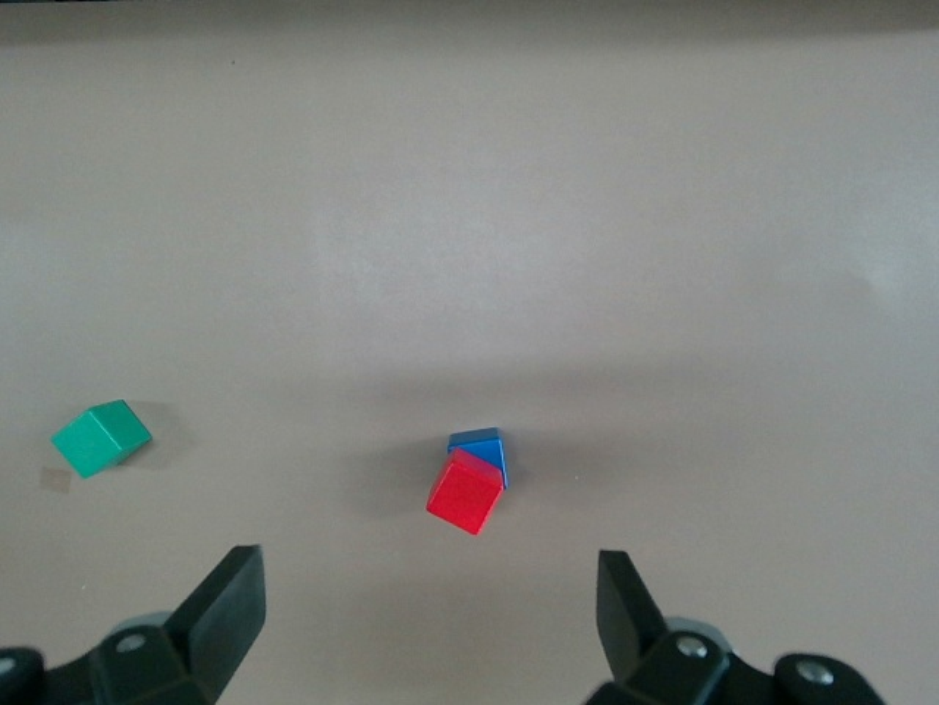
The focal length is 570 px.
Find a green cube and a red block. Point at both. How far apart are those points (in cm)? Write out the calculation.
Green cube: at (109, 432), depth: about 51.9 cm
Red block: at (467, 488), depth: about 47.5 cm
Offset across the image: about 33.3 cm
Depth offset = 51.9 - 47.5 = 4.4 cm
Total distance = sqrt(offset across the image^2 + depth offset^2) = sqrt(33.3^2 + 4.4^2) = 33.6 cm
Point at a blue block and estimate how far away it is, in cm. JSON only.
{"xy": [484, 441], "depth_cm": 52.2}
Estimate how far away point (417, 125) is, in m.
0.540
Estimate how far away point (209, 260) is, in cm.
55.2
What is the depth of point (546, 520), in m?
0.575
